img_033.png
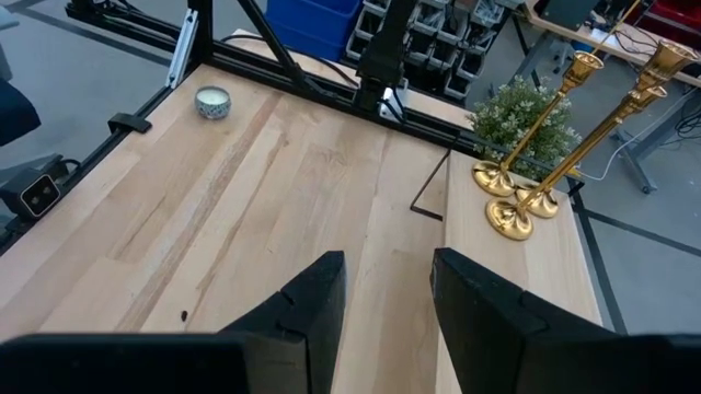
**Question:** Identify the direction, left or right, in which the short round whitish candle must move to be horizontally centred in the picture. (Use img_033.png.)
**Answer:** Right.

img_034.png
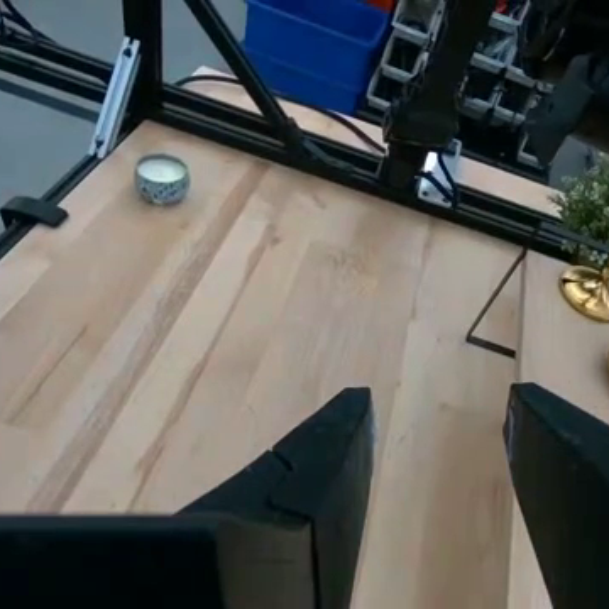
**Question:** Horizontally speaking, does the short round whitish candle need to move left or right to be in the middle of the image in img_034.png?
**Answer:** Right.

